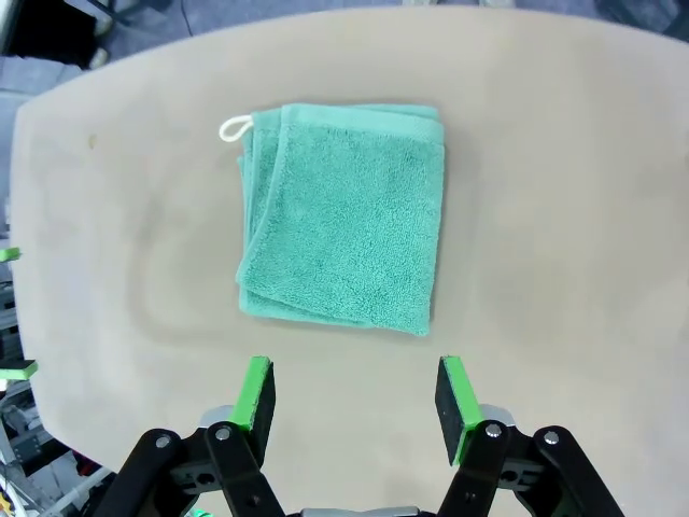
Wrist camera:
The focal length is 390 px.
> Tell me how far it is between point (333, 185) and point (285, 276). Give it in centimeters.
~9 cm
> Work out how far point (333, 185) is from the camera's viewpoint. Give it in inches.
~13 in
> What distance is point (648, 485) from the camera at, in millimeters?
~288 mm
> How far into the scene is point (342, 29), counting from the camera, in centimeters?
~31 cm
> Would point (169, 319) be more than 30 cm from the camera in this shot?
yes
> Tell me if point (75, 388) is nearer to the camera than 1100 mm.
yes
